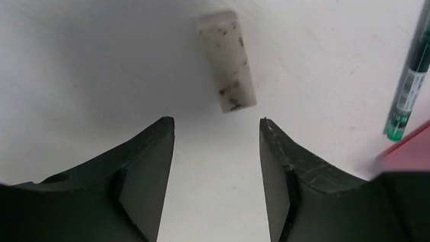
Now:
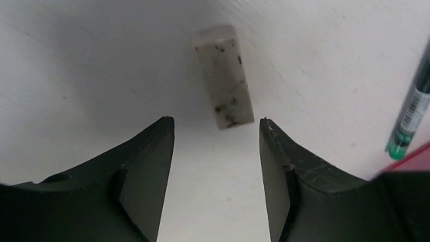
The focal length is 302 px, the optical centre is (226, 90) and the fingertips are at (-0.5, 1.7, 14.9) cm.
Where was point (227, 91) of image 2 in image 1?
[230, 73]
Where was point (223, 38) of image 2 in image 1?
[226, 21]
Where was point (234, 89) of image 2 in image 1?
[237, 72]
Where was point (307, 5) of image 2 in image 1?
out of view
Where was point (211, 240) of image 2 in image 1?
[215, 231]
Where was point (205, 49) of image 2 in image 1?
[209, 32]
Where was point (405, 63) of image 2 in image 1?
[397, 44]
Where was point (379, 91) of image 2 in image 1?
[374, 72]
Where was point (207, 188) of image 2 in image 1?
[211, 176]
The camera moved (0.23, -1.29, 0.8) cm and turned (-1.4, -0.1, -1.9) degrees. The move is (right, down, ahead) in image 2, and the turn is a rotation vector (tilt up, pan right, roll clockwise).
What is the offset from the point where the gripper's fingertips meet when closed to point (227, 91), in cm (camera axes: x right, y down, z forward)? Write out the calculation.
Same point in image 1: (230, 73)
Lens distortion: small
With the camera's turn undone = (230, 73) rotated by (1.4, 0.1, 1.9) degrees = (231, 66)
Disparity in y = 66 − 91 = -25 px
Pixels from centre = 66 − 90 = -24 px
Depth = (focal length × move down − pixels from centre × move ahead) ÷ disparity = (302 × (-1.29) − (-24) × 0.8) ÷ (-25) = (-389.58 − (-19.2)) ÷ (-25) = -370.38 ÷ (-25) = 14.8 cm
Right of the camera = (x − centre x) × depth ÷ focal length = (227 − 226) × 14.8 ÷ 302 = 0.0 cm
Down from the camera = (y − centre y) × depth ÷ focal length = (91 − 90) × 14.8 ÷ 302 = 0.0 cm
From the fingertips = (right, down, depth) − fingertips = (0.0, 0.0, 14.8) − (-0.5, 1.7, 14.9) = (0.5, -1.7, -0.1) cm
If I closed now, would that point be between the fingertips? maybe
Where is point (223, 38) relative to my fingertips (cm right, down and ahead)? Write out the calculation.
Same point in image 1: (226, 21)
Lens distortion: small
With the camera's turn undone = (226, 21) rotated by (1.4, 0.1, 1.9) degrees = (229, 13)
Disparity in y = 13 − 38 = -25 px
Pixels from centre = 13 − 90 = -77 px
Depth = (focal length × move down − pixels from centre × move ahead) ÷ disparity = (302 × (-1.29) − (-77) × 0.8) ÷ (-25) = (-389.58 − (-61.6)) ÷ (-25) = -327.98 ÷ (-25) = 13.1 cm
Right of the camera = (x − centre x) × depth ÷ focal length = (223 − 226) × 13.1 ÷ 302 = -0.1 cm
Down from the camera = (y − centre y) × depth ÷ focal length = (38 − 90) × 13.1 ÷ 302 = -2.3 cm
From the fingertips = (right, down, depth) − fingertips = (-0.1, -2.3, 13.1) − (-0.5, 1.7, 14.9) = (0.4, -4.0, -1.8) cm
If I closed now, would that point be between the fingertips? no
